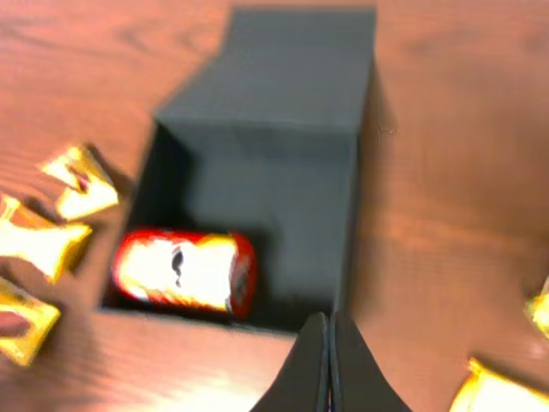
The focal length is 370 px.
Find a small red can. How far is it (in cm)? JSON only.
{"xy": [188, 269], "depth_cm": 30.5}
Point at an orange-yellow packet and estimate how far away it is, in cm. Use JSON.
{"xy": [89, 195], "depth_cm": 38.7}
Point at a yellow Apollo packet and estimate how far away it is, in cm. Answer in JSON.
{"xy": [5, 315], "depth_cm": 35.2}
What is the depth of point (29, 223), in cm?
38.8
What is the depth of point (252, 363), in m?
0.339
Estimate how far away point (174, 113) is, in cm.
35.2
